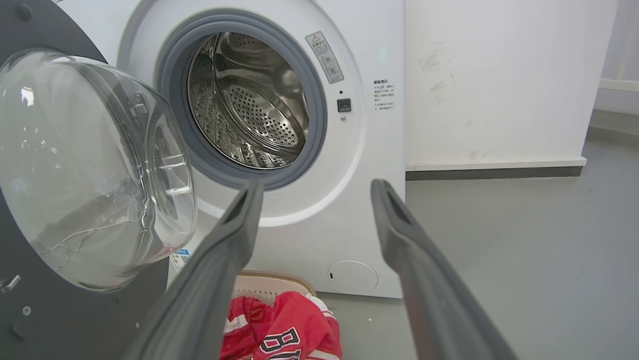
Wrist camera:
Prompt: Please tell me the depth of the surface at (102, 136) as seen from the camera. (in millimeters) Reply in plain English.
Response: The depth is 296 mm.

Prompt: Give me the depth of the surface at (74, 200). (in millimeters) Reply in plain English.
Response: The depth is 261 mm.

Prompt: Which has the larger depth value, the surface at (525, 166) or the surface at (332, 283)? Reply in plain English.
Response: The surface at (525, 166).

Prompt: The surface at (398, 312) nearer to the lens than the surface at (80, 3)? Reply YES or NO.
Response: NO

